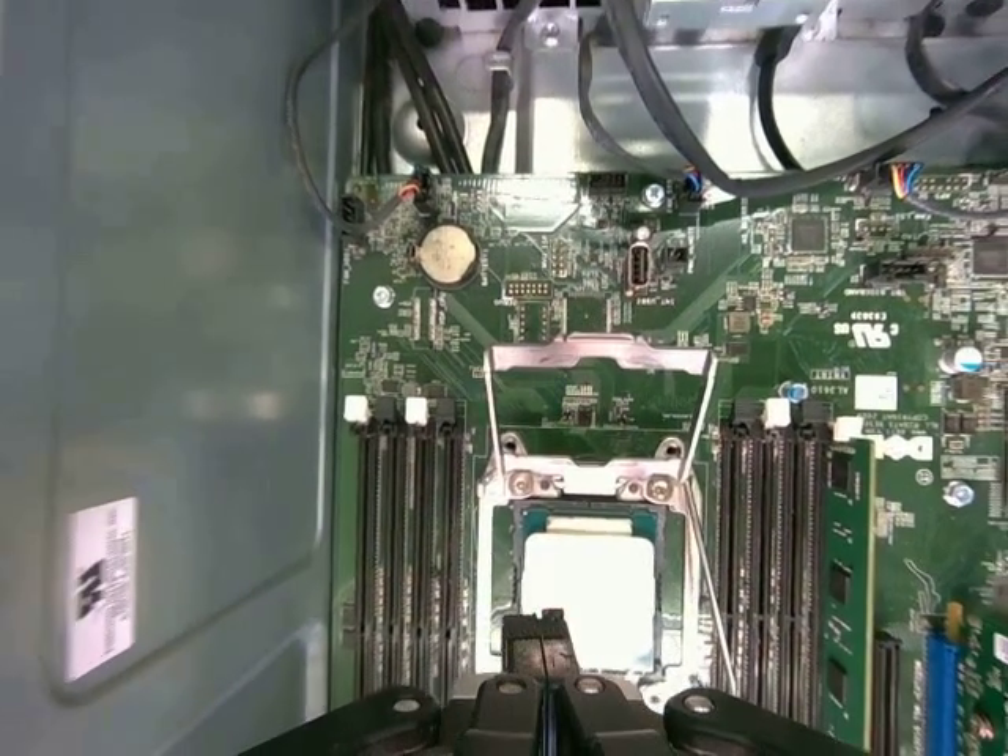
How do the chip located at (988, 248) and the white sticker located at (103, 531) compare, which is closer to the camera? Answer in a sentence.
The nearer to the camera, of the chip located at (988, 248) and the white sticker located at (103, 531), is the white sticker.
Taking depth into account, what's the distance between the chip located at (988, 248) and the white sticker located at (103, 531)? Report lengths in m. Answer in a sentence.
The chip located at (988, 248) and the white sticker located at (103, 531) sit about 0.261 m from each other.
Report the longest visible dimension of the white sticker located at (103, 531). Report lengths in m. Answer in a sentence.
Physically, the white sticker located at (103, 531) is about 0.030 m in length.
